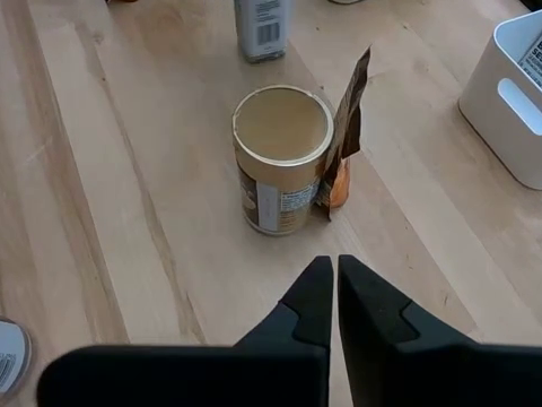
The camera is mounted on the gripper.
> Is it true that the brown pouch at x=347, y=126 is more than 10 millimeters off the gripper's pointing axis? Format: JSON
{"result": true}
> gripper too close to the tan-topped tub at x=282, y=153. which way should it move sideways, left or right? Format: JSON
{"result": "right"}
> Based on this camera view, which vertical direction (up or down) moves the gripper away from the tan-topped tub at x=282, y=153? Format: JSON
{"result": "down"}
